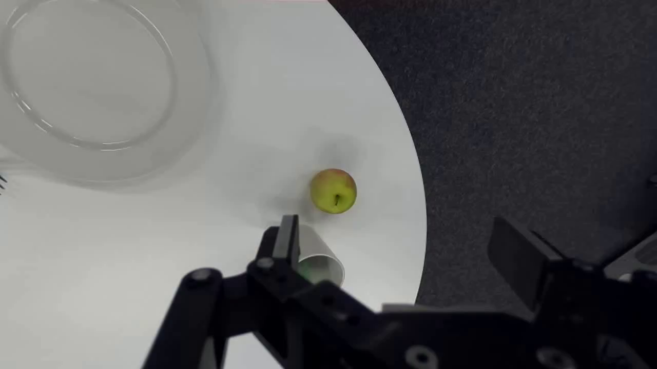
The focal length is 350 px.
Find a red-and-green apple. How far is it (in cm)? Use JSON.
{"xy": [331, 183], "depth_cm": 50.3}
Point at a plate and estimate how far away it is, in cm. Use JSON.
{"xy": [105, 69], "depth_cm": 41.4}
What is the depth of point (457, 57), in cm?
132.5
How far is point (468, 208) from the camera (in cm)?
160.9
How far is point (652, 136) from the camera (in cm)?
173.2
